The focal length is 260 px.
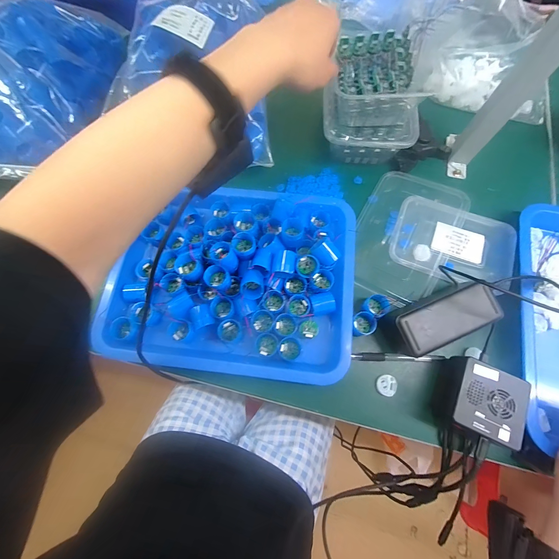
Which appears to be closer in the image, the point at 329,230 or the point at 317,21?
the point at 317,21

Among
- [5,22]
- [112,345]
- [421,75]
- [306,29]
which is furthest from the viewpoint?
[421,75]

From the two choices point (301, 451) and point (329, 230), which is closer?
point (329, 230)

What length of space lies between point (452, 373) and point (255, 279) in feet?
0.91

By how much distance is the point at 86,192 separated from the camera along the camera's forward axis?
0.511 feet

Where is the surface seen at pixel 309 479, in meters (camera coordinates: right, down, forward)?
(0.051, 0.341, 0.450)

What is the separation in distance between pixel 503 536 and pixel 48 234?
0.52 m

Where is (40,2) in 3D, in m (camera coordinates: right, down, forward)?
(-0.368, -0.428, 0.407)

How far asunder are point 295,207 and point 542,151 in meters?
0.50

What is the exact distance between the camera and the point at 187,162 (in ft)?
0.64

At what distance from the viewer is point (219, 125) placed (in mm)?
184

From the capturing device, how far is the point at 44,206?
14.2cm

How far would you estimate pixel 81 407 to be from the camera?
0.20 m

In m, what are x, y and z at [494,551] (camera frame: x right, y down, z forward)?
(0.244, 0.309, 0.299)

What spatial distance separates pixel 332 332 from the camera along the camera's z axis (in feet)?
1.16

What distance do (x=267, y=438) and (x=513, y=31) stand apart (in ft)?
2.59

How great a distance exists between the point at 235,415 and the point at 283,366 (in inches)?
11.35

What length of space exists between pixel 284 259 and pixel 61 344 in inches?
9.32

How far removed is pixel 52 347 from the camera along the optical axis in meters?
0.15

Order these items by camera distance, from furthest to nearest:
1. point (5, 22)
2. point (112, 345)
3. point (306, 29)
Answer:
point (5, 22)
point (112, 345)
point (306, 29)

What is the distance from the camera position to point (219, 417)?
19.98 inches

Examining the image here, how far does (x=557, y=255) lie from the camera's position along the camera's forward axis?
38.4cm
